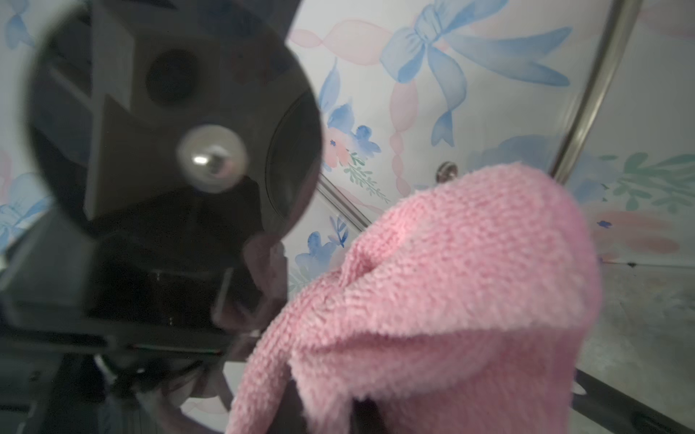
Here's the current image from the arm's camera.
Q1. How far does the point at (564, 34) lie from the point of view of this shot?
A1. Around 210 mm.

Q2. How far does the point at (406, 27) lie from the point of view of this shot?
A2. Around 275 mm.

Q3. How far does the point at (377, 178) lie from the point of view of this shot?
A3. Around 516 mm.

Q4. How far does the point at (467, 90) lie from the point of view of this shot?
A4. Around 287 mm.

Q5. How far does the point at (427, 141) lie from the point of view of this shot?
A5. Around 372 mm.

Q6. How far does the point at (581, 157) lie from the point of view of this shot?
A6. Around 270 mm.

